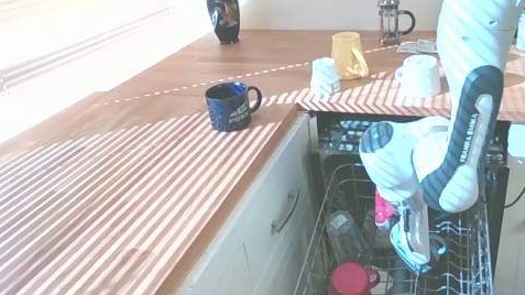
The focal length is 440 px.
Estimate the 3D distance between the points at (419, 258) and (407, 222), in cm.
7.1
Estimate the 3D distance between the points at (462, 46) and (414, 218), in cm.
35.6
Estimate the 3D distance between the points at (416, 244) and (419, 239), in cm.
1.1
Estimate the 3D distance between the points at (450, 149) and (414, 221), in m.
0.217
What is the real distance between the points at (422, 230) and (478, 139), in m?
0.267
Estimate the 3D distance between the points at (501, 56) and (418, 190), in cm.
30.2
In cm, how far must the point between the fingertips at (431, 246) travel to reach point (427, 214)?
7.0
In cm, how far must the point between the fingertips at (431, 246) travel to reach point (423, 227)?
13.7
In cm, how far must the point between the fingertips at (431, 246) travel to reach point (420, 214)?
13.9
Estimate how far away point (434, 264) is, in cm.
89.9
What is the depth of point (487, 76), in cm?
61.0
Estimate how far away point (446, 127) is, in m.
0.762
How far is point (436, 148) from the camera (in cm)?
72.2
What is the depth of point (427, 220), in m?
0.955
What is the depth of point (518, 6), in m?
0.591
